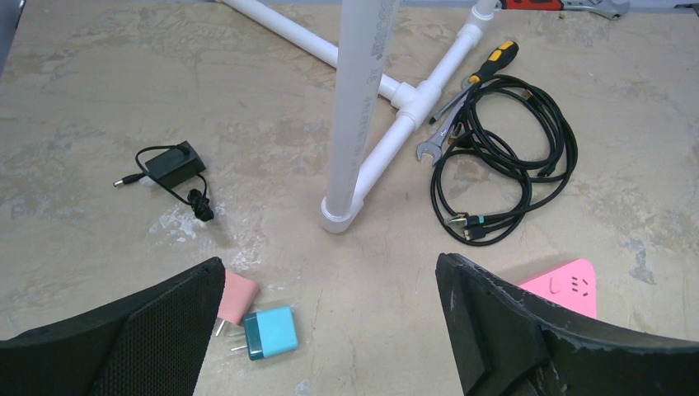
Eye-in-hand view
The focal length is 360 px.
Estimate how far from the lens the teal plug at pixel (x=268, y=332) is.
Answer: That's 0.322 metres.
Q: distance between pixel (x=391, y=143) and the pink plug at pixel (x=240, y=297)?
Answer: The distance is about 0.235 metres.
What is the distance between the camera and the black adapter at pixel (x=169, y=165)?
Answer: 0.365 metres or so.
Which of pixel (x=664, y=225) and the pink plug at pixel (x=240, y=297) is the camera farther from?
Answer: Pixel (x=664, y=225) is further away.
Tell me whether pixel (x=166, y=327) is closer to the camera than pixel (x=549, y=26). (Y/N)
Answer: Y.
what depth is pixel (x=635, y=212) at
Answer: Looks like 0.459 metres.
